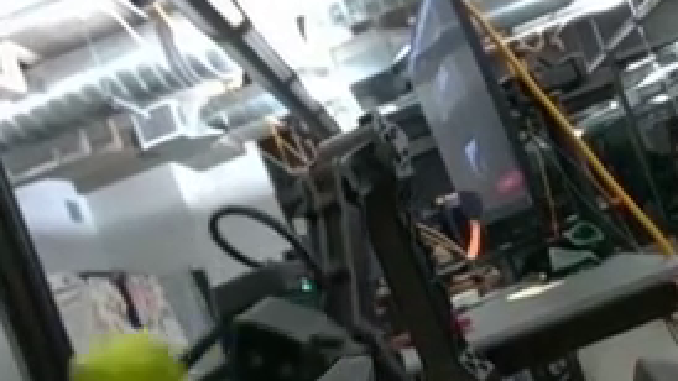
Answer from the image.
Need the farther of the spot at pixel (142, 256) and the spot at pixel (342, 350) from the camera.
The spot at pixel (142, 256)
Determine whether the spot at pixel (619, 132) is located at a distance greater than 8 m from the camera. Write 1 for yes and 0 for no.
0
What distance is the spot at pixel (609, 115) from the camera at?
Roughly 5.51 m
Check: the spot at pixel (226, 139) nearer than 4 m to camera? Write 1 for yes and 0 for no.
0
